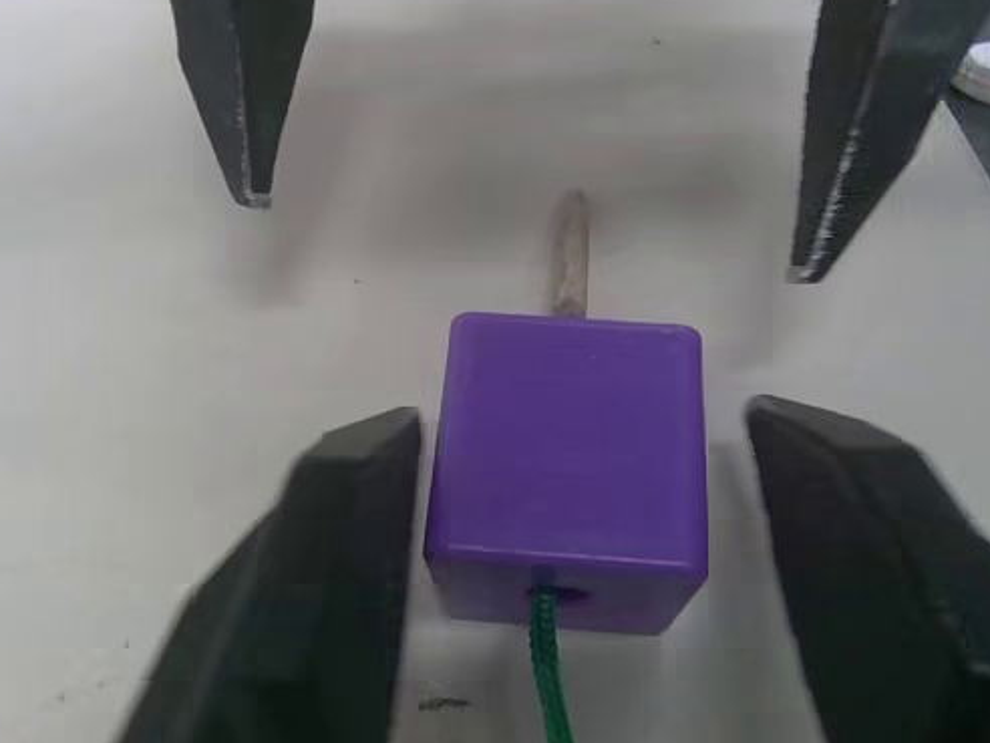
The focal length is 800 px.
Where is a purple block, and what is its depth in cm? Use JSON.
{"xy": [570, 458], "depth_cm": 8.4}
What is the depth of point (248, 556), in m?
0.070
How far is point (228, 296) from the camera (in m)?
0.125
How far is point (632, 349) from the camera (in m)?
0.091
